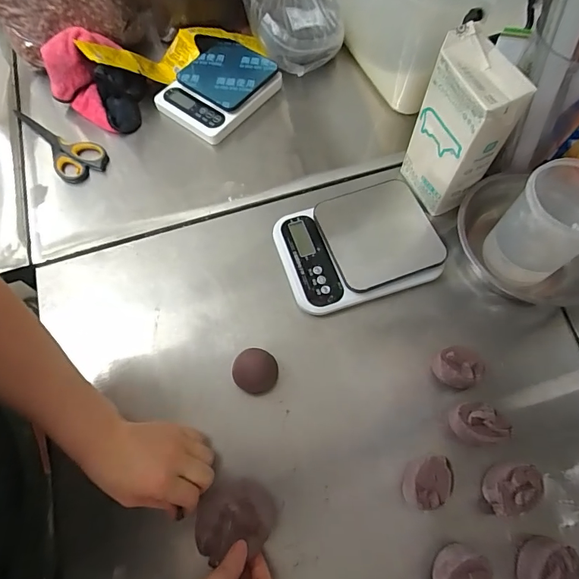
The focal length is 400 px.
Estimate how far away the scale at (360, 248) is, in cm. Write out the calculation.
Edge pixels: (286, 277), (435, 228)
Real size ≈ 20.4 cm
Apparent size = √((435 - 286)² + (277 - 228)²) = 157 px
Distance from the camera = focal length × real size / apparent size = 400 × 20.4 / 157 = 52.0 cm
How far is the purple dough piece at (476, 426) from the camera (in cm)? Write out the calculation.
Edge pixels: (448, 425), (511, 426)
Real size ≈ 6.8 cm
Apparent size = √((511 - 448)² + (426 - 425)²) = 63 px
Distance from the camera = focal length × real size / apparent size = 400 × 6.8 / 63 = 43.2 cm
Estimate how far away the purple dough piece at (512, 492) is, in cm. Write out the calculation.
Edge pixels: (480, 489), (544, 489)
Real size ≈ 6.4 cm
Apparent size = 544 - 480 = 64 px
Distance from the camera = focal length × real size / apparent size = 400 × 6.4 / 64 = 40.0 cm
